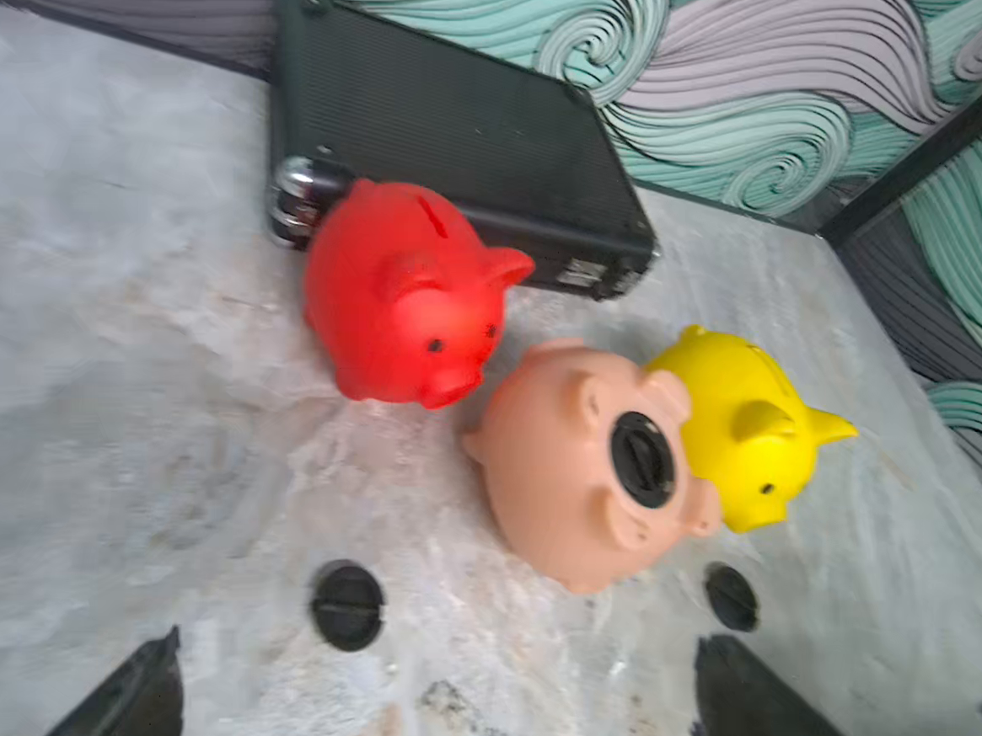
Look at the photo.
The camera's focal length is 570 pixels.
Operator: What direction, left or right, puts the gripper in line with the red piggy bank?
Robot: Hmm, left.
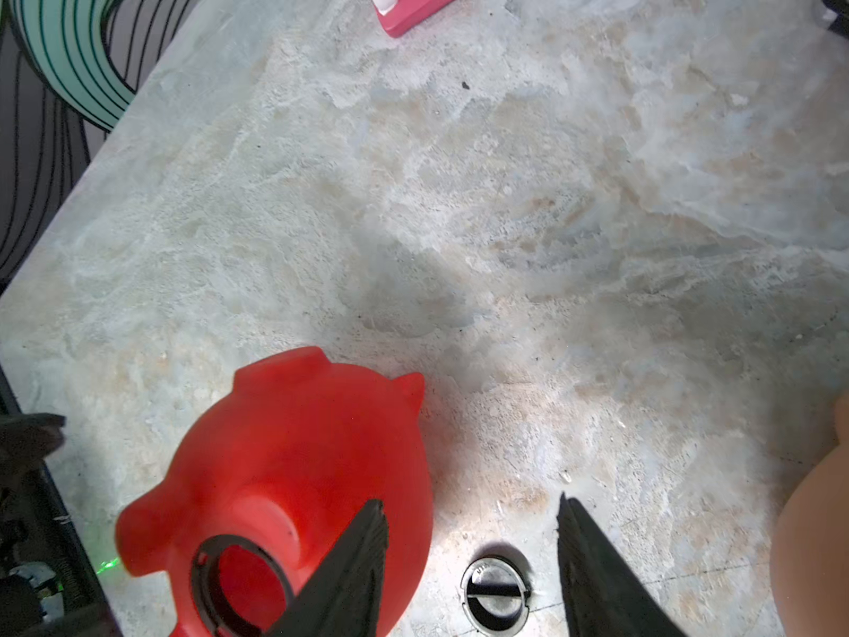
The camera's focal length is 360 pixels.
Operator: What direction, left or right, puts the gripper in line with the red piggy bank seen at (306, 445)?
Robot: Hmm, left.
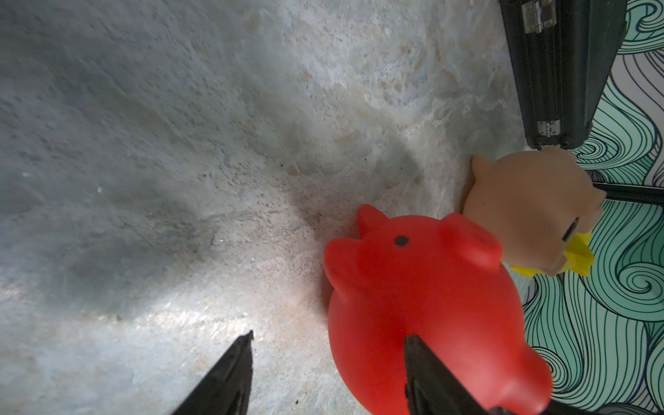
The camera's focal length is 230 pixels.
Operator: What direction, left or right, puts the gripper in line with the red pig?
Robot: Hmm, right.
